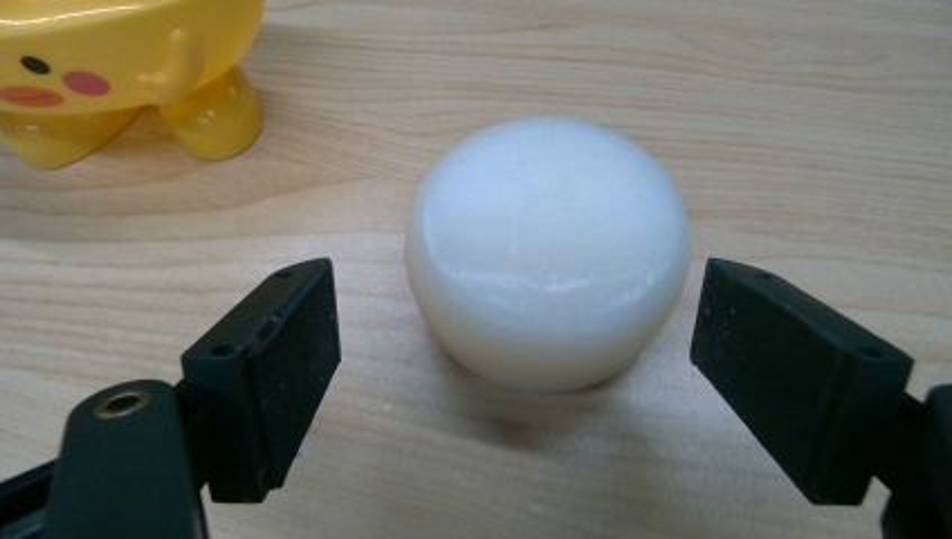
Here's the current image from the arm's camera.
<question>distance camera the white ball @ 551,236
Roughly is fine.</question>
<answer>0.11 meters.</answer>
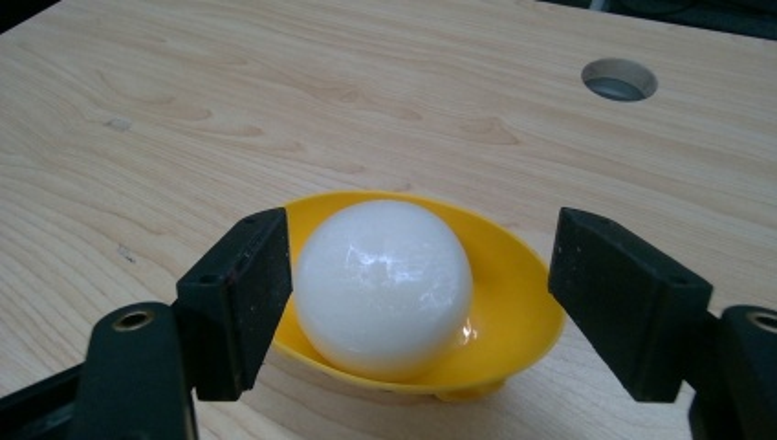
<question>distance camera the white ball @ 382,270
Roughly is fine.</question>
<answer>0.14 meters.</answer>
